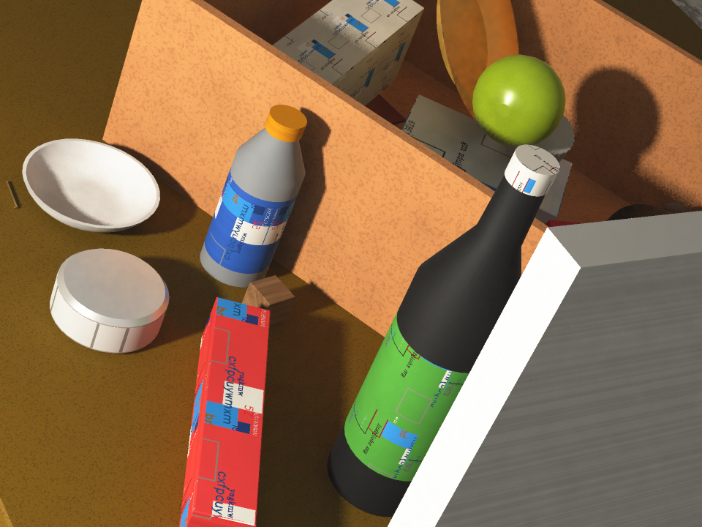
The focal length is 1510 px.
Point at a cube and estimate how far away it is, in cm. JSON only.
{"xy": [270, 298], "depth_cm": 118.2}
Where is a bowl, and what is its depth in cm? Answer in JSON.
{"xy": [91, 185], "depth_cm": 125.1}
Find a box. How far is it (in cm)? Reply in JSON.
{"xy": [227, 419], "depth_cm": 104.1}
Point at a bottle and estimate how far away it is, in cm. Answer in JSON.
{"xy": [436, 342], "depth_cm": 98.2}
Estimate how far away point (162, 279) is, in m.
1.149
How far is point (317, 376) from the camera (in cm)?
117.3
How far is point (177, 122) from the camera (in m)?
1.258
